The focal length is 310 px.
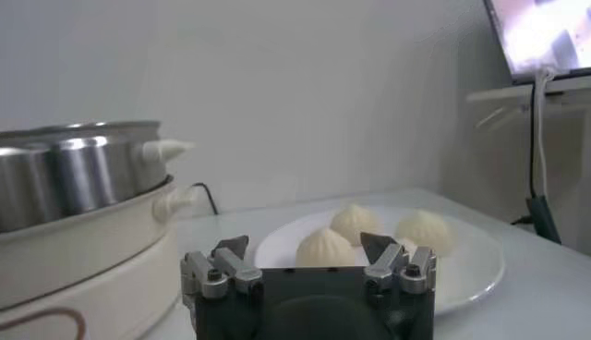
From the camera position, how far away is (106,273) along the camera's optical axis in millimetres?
269

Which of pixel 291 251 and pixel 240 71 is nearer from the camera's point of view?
pixel 291 251

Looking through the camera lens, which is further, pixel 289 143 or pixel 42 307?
pixel 289 143

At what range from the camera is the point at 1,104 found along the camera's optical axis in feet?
2.04

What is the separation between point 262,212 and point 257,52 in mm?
372

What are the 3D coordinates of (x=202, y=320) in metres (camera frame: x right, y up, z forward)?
(-0.041, -0.062, 0.130)

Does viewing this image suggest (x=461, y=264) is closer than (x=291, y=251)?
Yes

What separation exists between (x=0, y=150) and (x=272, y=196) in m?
0.57

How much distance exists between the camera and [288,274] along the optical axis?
0.16m

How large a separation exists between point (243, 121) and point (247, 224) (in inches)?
9.62

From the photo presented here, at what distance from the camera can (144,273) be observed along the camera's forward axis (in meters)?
0.30

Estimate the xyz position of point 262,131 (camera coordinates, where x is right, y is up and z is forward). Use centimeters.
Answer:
(-8.7, 10.1, 74.1)

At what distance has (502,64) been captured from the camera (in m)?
0.84

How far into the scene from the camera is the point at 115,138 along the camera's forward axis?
0.931 ft

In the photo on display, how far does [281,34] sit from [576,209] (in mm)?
783

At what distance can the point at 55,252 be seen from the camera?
9.36 inches

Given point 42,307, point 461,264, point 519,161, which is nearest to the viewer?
point 42,307

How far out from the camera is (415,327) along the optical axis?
129 millimetres

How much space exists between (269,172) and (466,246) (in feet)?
1.54

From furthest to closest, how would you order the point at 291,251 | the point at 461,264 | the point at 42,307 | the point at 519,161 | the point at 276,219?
1. the point at 519,161
2. the point at 276,219
3. the point at 291,251
4. the point at 461,264
5. the point at 42,307

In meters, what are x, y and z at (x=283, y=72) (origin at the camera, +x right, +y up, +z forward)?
(-0.036, 0.240, 0.728)

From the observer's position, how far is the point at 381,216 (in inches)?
22.30

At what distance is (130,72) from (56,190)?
50.6 centimetres
